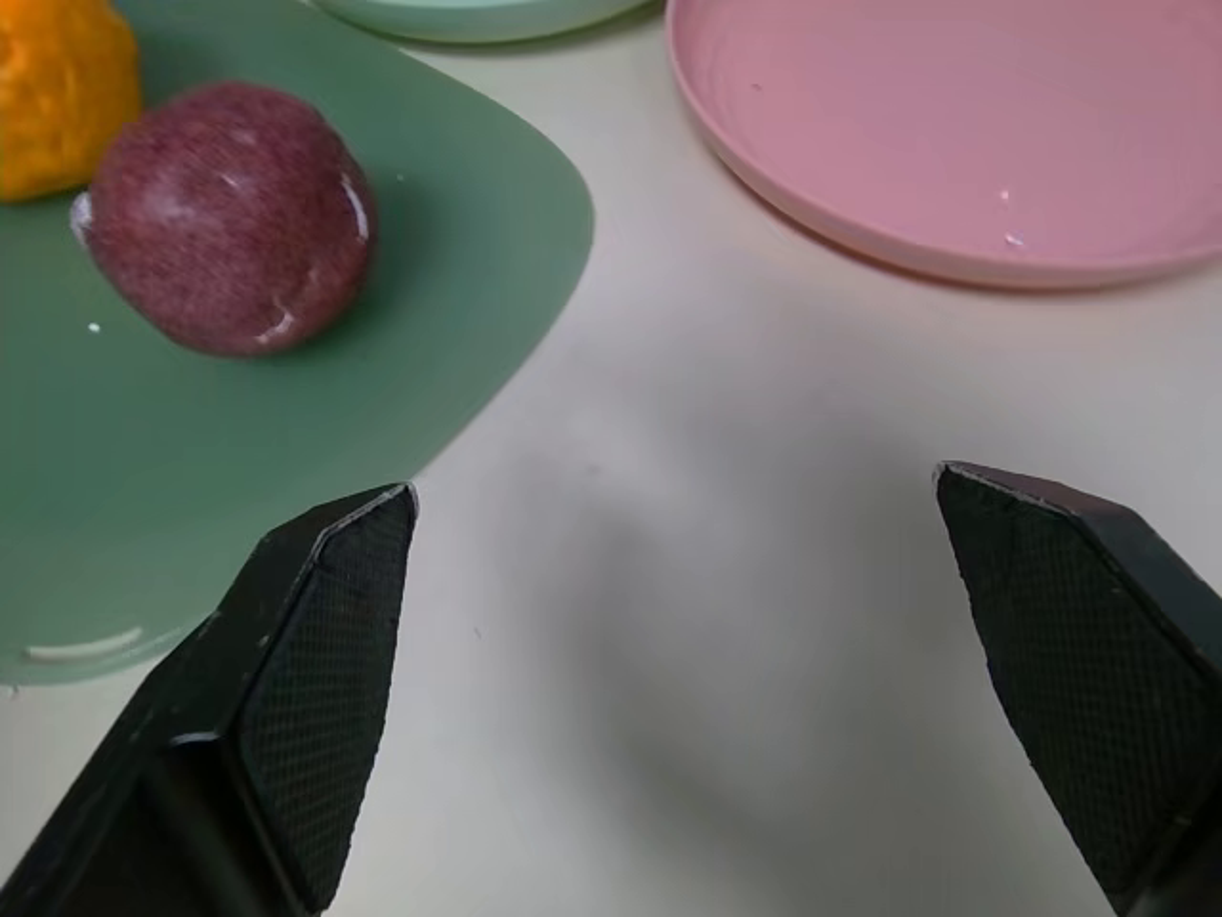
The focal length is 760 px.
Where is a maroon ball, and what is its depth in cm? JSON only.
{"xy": [226, 214], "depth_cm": 15.6}
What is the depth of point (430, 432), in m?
0.19
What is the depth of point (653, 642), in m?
0.16
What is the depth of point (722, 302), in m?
0.20
